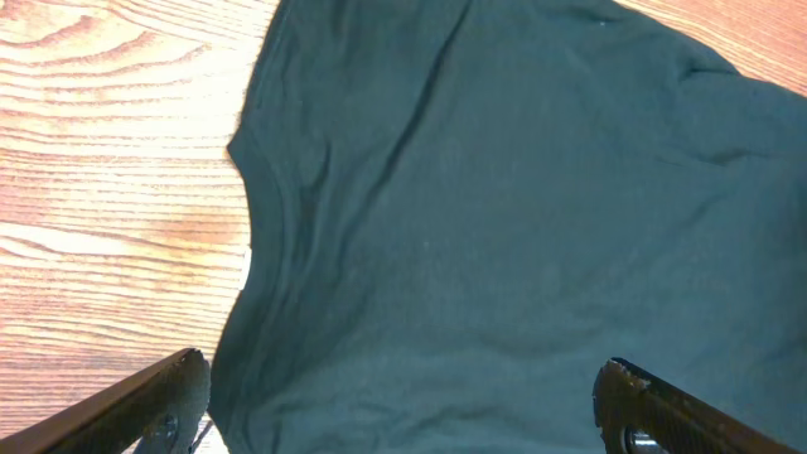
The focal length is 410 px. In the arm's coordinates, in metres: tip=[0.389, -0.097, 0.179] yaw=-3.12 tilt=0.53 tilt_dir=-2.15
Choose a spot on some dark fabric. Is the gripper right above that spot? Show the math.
Dark fabric: at (522, 168)
Going straight down, the gripper lands at: (315, 272)
Offset right in the image ≈ 0.157 m
Offset up in the image ≈ 0.077 m
Image right, in the arm's axes = (cos(yaw), sin(yaw)) = (cos(-3.12), sin(-3.12)) = (-1.000, -0.022)
Image up, in the arm's axes = (-sin(yaw), cos(yaw)) = (0.022, -1.000)
Move = offset right · image right + offset up · image up = 0.157 · (-1.000, -0.022) + 0.077 · (0.022, -1.000) = (-0.155, -0.080) m
Goal = tip + move = (0.389, -0.097) + (-0.155, -0.080) = (0.234, -0.177) m
Length of the move = √((-0.155)² + (-0.080)²) = 0.174 m
Lined up (within 0.02 m)? 0.174 ≥ 0.02, so no
